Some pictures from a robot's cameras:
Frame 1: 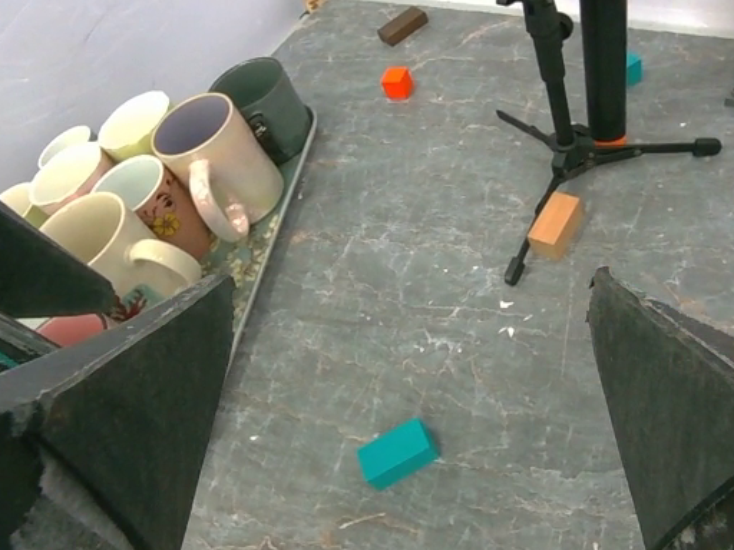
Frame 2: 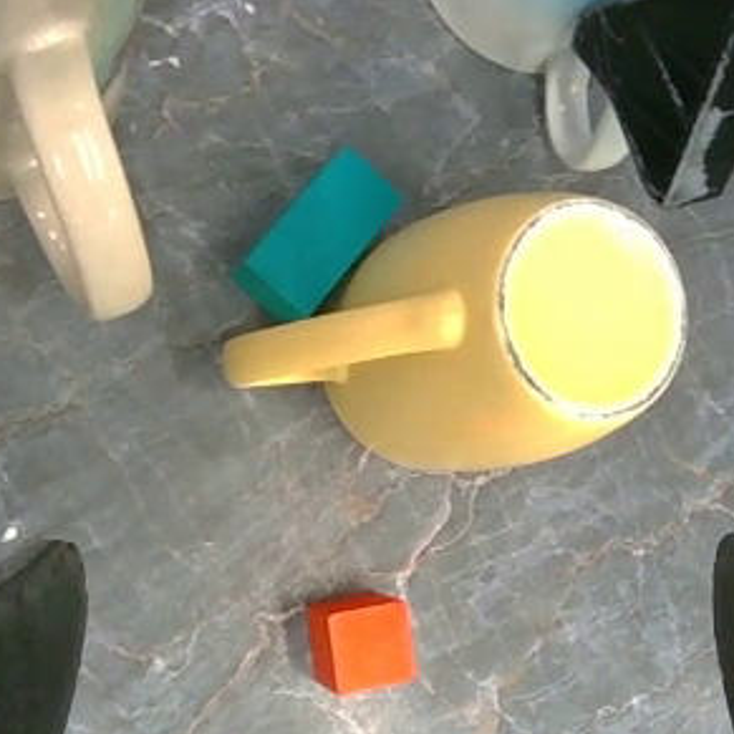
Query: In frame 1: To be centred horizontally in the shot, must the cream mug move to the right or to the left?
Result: right
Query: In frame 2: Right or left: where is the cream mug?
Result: right
